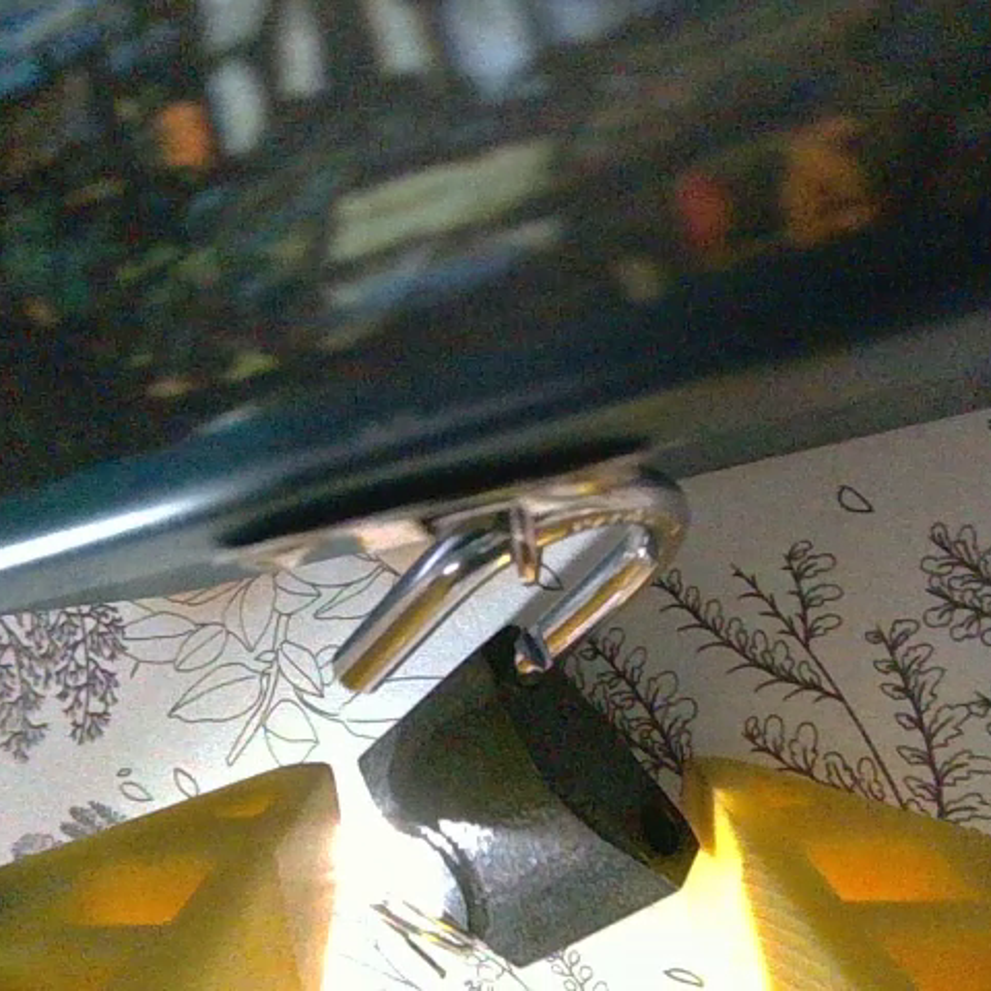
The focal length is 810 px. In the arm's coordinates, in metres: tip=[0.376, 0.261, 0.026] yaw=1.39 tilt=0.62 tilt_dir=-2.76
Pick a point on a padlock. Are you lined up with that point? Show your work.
Padlock: pixel (531, 804)
Spot straight below the gripper: (509, 802)
Error right in the image ≈ 0.004 m
Error up in the image ≈ 0.002 m
Image right, in the arm's axes = (cos(yaw), sin(yaw)) = (cos(1.39), sin(1.39)) = (0.180, 0.984)
Image up, in the arm's axes = (-sin(yaw), cos(yaw)) = (-0.984, 0.180)
Move = error right × image right + error up × image up = 0.004 × (0.180, 0.984) + 0.002 × (-0.984, 0.180) = (-0.001, 0.004) m
Target = tip + move = (0.376, 0.261) + (-0.001, 0.004) = (0.375, 0.265) m
Distance to move = √((-0.001)² + 0.004²) = 0.004 m
Lined up (within 0.02 m)? 0.004 < 0.02, so yes
